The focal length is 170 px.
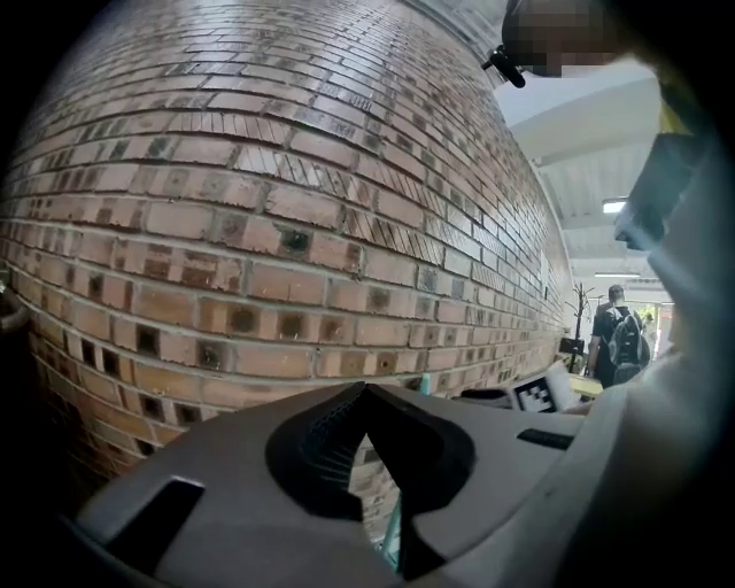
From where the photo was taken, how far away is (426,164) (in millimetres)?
355

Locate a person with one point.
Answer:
(616, 339)

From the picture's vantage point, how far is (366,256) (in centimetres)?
29.6

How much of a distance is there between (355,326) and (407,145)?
423 millimetres

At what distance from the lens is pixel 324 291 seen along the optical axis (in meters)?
0.266

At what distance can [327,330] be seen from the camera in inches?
10.68

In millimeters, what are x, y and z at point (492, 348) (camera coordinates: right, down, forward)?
(440, 193, 527)

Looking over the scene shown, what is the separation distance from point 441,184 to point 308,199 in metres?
0.337

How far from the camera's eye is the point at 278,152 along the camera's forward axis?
8.54 inches

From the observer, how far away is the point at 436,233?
0.371 meters

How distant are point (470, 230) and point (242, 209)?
52.6cm

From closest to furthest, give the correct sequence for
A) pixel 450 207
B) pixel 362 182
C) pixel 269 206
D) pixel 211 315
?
pixel 211 315 → pixel 269 206 → pixel 362 182 → pixel 450 207

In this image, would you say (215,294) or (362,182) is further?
(362,182)

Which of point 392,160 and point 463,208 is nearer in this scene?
point 392,160

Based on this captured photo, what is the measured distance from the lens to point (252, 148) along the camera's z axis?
19.7 cm

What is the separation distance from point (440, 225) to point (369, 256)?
20.9cm

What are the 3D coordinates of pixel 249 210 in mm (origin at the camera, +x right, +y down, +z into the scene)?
(-173, -122, 210)

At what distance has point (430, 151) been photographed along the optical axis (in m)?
0.362
